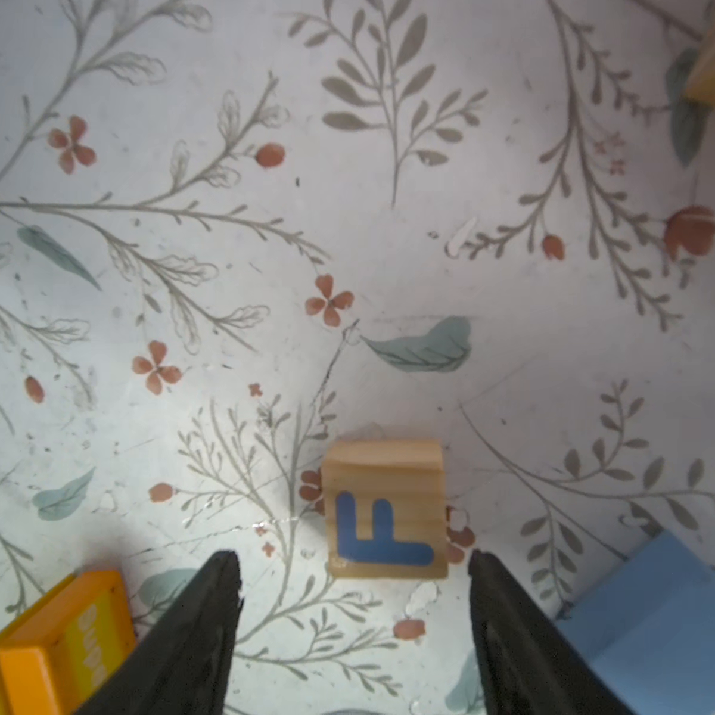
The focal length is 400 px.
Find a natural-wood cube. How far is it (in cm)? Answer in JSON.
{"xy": [384, 480], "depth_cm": 9.7}
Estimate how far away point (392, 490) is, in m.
0.097
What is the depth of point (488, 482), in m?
0.109
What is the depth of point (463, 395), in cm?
10.7
